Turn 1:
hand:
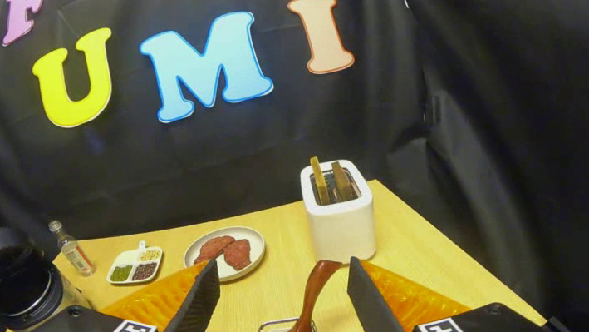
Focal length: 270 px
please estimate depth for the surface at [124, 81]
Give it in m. 0.630 meters
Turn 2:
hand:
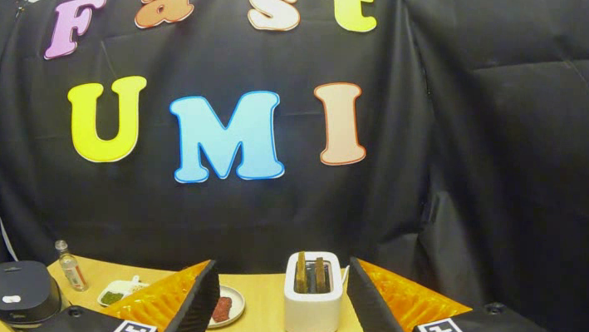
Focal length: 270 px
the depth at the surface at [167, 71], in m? 0.753 meters
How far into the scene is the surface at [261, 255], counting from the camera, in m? 0.898 meters
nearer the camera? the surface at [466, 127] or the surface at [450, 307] The surface at [450, 307]
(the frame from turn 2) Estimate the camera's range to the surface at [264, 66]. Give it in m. 0.817 meters
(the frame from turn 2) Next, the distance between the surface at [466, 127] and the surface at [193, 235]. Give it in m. 1.007 meters
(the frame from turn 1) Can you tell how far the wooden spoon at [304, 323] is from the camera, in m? 0.267 meters
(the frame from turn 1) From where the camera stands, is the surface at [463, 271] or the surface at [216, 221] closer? The surface at [463, 271]
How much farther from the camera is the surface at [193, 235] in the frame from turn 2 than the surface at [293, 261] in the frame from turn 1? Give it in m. 0.298 meters
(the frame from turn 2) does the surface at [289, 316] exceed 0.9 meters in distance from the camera Nope
